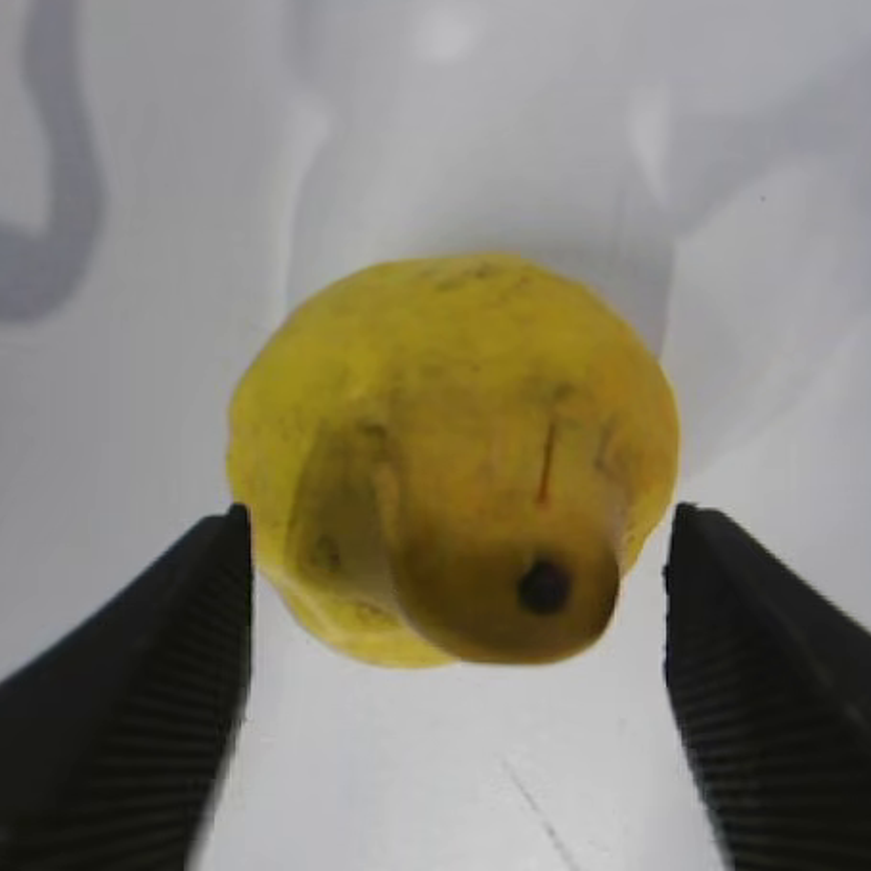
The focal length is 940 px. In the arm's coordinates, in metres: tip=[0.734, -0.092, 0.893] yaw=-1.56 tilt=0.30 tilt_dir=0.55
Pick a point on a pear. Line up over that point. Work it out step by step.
Pear: at (450, 448)
Going straight down, the gripper lands at: (454, 573)
Offset right in the image ≈ -0.002 m
Offset up in the image ≈ 0.015 m
Image right, in the arm's axes = (cos(yaw), sin(yaw)) = (cos(-1.56), sin(-1.56)) = (0.011, -1.000)
Image up, in the arm's axes = (-sin(yaw), cos(yaw)) = (1.000, 0.011)
Move = offset right × image right + offset up × image up = -0.002 × (0.011, -1.000) + 0.015 × (1.000, 0.011) = (0.015, 0.002) m
Target = tip + move = (0.734, -0.092) + (0.015, 0.002) = (0.749, -0.090) m
Length of the move = √(0.015² + 0.002²) = 0.015 m
Lined up before the move (within 0.02 m)? 0.015 < 0.02, so yes
